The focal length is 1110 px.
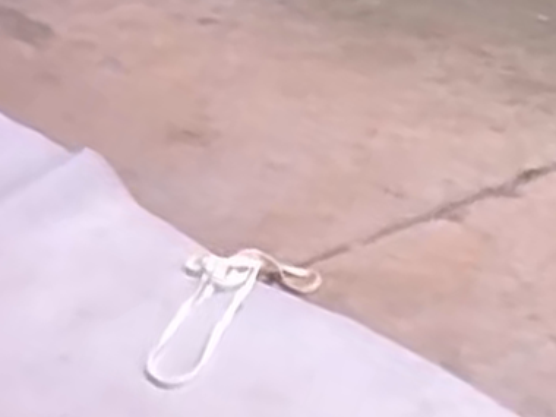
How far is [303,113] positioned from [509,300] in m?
0.482

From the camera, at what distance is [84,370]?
113.0 centimetres

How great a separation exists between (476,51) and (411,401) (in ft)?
2.632

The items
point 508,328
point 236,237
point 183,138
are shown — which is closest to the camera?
point 508,328

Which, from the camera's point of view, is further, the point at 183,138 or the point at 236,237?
the point at 183,138

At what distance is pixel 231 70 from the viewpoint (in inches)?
66.36

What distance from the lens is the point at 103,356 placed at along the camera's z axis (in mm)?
1148

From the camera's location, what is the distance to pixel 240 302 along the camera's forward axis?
1206mm

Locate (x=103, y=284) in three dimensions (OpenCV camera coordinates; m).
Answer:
(-0.201, 0.087, 1.262)

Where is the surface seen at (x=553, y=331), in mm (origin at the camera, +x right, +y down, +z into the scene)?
(289, 130, 1170)

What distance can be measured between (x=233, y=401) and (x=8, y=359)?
0.263m

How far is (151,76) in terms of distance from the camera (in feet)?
5.558

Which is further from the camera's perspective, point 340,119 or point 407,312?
point 340,119

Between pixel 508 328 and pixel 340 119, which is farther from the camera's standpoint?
pixel 340 119

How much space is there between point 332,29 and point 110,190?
21.56 inches

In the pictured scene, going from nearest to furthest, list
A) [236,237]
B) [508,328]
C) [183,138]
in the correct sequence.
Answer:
[508,328]
[236,237]
[183,138]

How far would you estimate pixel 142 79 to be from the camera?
5.536ft

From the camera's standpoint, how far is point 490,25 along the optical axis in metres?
1.813

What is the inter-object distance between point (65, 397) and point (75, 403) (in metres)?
0.014

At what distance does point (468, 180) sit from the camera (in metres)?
1.421

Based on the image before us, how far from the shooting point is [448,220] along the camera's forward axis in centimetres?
133.5

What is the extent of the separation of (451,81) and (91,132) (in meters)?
0.540

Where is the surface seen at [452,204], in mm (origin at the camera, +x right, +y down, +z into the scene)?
(213, -4, 1368)
